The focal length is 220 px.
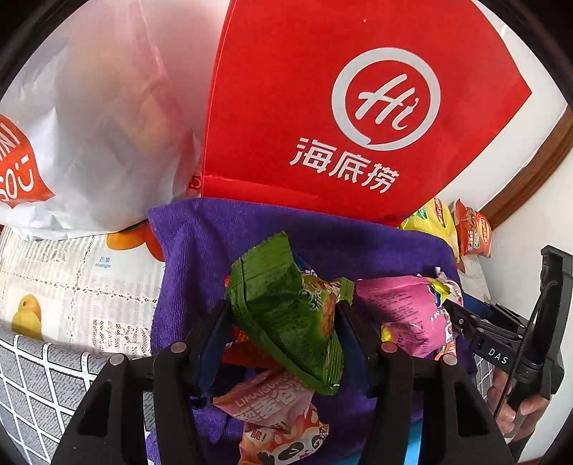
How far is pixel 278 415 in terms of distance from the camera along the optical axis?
0.094 meters

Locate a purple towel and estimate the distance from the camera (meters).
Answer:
(215,233), 0.171 meters

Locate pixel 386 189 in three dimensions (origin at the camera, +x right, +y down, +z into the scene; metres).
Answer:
(0.098, -0.057, 0.188)

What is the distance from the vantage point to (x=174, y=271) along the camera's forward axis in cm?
14.1

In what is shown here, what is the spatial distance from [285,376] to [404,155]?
0.611 feet

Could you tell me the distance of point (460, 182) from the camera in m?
0.340

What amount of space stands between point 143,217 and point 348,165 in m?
0.186

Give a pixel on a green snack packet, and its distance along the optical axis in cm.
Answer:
(287, 286), 8.3 cm

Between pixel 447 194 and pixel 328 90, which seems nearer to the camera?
pixel 328 90

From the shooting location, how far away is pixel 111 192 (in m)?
0.122

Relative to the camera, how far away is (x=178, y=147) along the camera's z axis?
16.0cm

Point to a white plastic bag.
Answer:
[100,143]

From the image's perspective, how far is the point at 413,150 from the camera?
14.8 cm

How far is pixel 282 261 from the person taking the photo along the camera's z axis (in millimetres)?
81

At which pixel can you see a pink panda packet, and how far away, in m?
[283, 422], 0.092 m

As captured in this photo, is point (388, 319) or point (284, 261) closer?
point (284, 261)

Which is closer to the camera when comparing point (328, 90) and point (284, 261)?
point (284, 261)

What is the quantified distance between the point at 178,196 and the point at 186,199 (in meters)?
0.038

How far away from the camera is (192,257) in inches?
6.04

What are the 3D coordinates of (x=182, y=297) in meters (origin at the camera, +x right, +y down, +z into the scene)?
(-0.068, 0.033, 0.134)

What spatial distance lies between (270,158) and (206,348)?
139 mm
